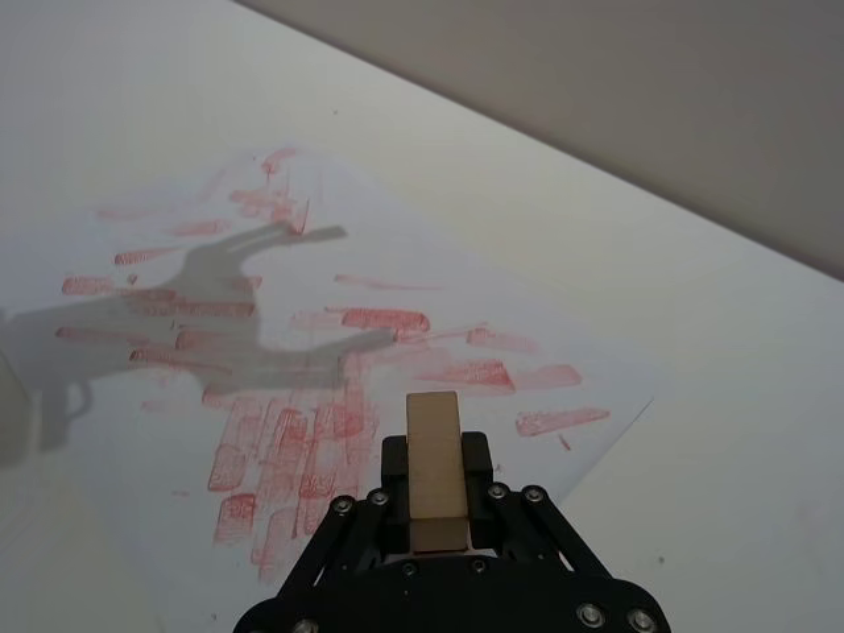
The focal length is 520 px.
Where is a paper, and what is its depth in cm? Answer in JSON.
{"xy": [220, 332], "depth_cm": 23.5}
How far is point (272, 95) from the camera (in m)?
0.394
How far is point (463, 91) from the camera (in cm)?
40.2
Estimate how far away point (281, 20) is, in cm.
51.1
